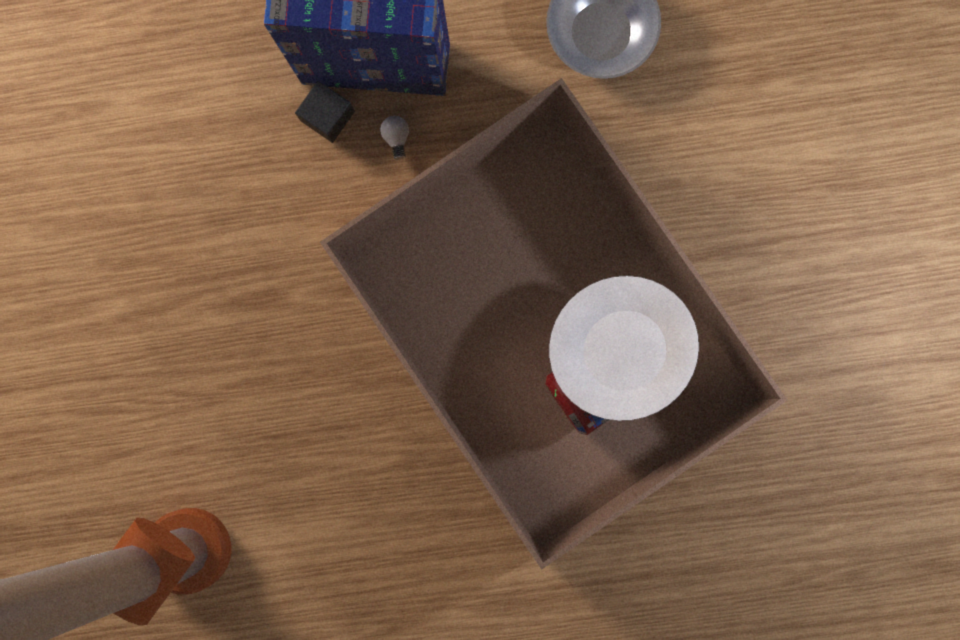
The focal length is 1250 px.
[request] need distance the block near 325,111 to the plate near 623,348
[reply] I get 0.41 m.
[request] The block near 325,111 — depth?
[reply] I'd estimate 1.36 m.
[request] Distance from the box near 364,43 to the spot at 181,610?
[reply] Straight line: 0.65 m.
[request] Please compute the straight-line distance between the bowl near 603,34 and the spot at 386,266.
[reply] Approximately 0.36 m.
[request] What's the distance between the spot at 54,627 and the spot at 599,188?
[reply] ~0.75 m
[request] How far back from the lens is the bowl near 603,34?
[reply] Somewhere near 1.40 m.
